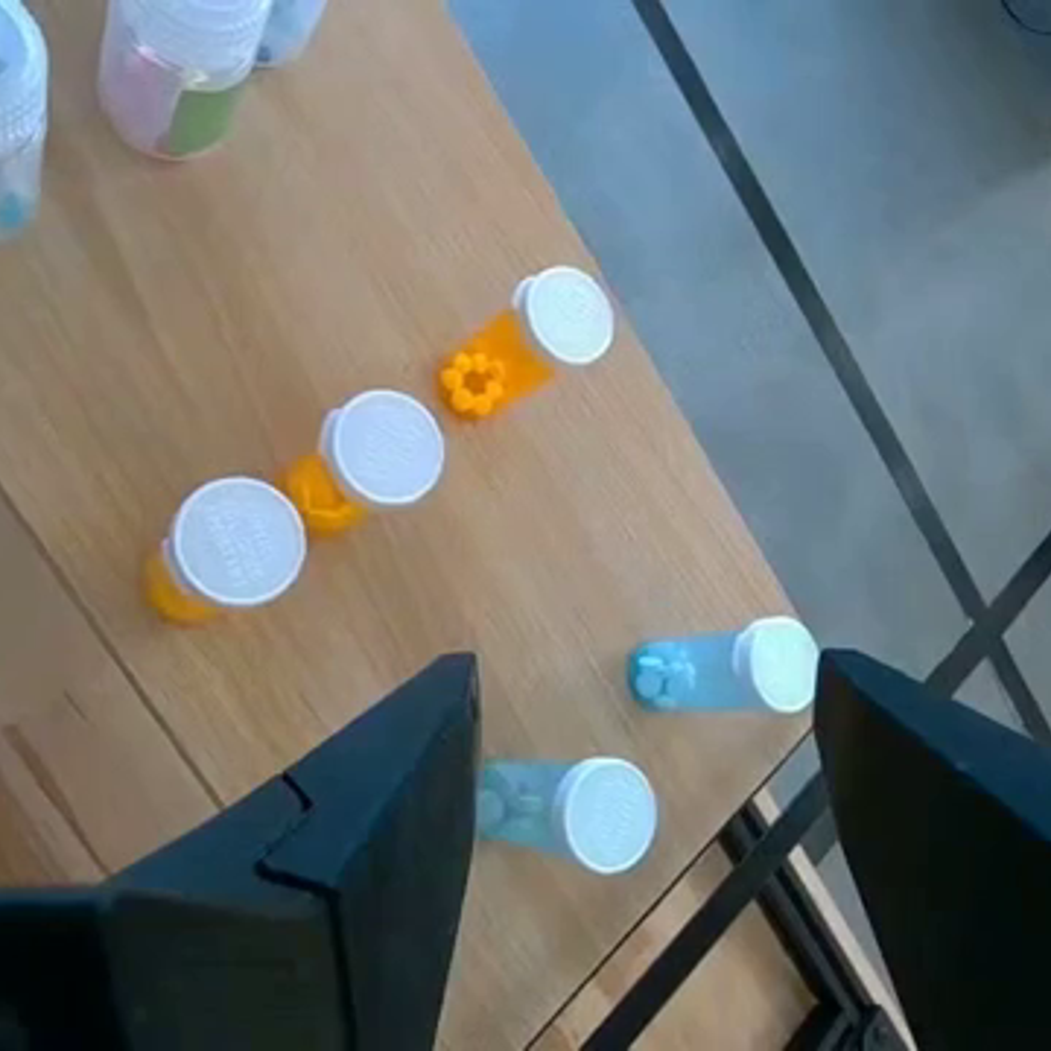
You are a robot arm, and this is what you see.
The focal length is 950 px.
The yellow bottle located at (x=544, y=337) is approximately 23 mm in width.
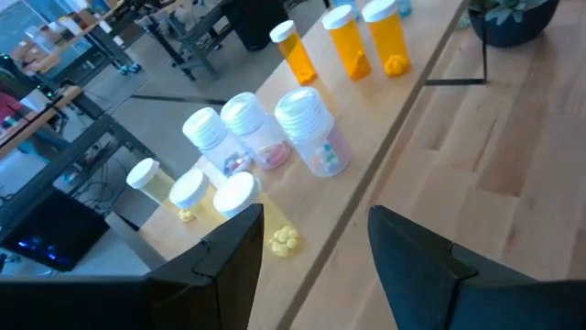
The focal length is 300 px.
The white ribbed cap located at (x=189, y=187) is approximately 25 mm in width.
